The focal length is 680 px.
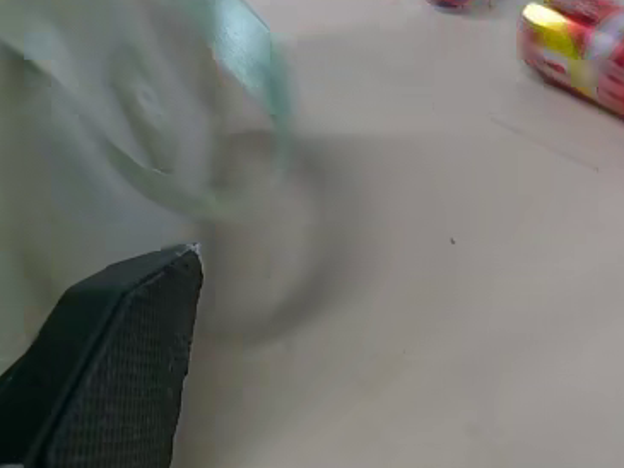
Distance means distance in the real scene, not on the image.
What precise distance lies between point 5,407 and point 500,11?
0.500 m

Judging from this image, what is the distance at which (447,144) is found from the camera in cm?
36.3

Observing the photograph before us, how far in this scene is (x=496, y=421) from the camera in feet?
0.742

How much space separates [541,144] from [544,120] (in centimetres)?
2.5

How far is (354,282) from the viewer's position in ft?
0.948

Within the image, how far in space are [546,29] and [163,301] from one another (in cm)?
35.3

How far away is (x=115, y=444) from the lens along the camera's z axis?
0.235 ft

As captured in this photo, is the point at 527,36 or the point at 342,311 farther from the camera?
the point at 527,36

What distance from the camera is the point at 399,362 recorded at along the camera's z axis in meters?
0.254

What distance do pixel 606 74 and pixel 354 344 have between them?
209 mm

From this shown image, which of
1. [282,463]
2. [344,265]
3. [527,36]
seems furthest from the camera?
[527,36]

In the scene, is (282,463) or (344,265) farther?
(344,265)

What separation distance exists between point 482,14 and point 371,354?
33.3 centimetres

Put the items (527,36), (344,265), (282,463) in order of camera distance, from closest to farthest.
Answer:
(282,463) < (344,265) < (527,36)

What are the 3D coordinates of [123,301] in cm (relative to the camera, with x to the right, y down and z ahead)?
(-2.0, 0.7, 7.6)

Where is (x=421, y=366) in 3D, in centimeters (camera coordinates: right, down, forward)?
(4.1, 4.9, 25.1)

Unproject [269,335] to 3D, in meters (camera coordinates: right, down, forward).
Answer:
(-0.016, 0.039, 0.269)

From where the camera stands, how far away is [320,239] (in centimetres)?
31.0

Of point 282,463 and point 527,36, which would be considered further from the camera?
point 527,36

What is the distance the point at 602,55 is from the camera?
1.148 feet

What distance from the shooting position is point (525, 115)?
1.243 ft

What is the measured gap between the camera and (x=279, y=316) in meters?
0.277
